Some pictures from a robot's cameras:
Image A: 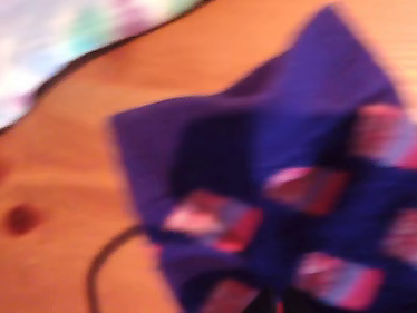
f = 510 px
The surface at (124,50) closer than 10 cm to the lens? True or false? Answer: false
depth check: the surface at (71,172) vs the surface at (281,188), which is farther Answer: the surface at (71,172)
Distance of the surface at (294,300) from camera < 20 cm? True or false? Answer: true
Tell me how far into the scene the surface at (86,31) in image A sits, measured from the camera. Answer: 18.6 cm
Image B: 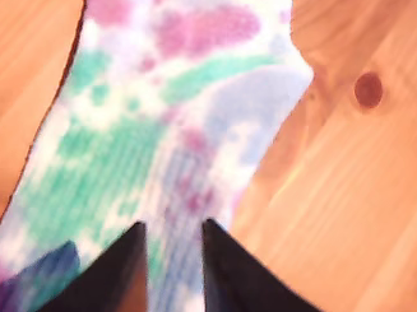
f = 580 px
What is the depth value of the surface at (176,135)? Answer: 18.6 cm
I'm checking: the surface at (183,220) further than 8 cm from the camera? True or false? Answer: true
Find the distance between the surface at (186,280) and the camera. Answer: 17.8 cm
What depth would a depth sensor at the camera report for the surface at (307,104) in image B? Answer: 22.0 cm
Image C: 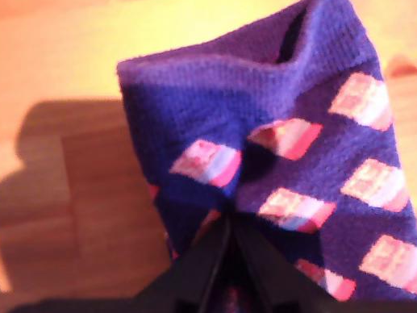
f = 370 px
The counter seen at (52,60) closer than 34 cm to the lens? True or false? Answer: true
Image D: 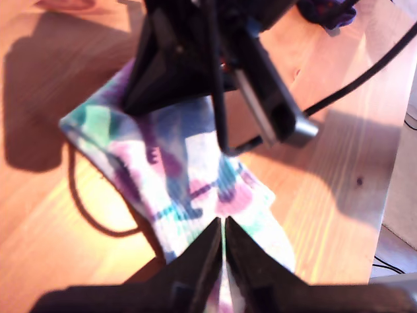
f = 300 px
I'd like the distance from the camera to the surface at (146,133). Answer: 20.1 cm
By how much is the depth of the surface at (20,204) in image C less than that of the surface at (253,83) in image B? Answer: 5.3 cm
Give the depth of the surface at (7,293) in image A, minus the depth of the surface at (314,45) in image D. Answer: -12.0 cm
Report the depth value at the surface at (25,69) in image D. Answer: 19.1 cm
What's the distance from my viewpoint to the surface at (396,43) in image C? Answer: 14.2 cm
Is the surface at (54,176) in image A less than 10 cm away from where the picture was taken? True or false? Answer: false
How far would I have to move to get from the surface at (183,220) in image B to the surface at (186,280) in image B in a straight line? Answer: 1.8 cm
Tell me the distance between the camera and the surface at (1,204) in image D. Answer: 16.1 cm
